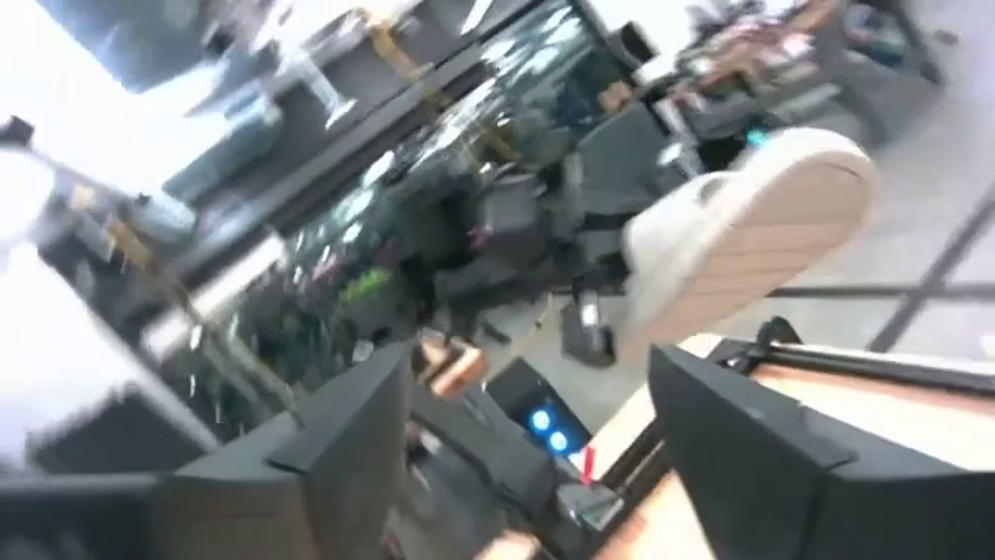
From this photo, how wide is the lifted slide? 88 millimetres
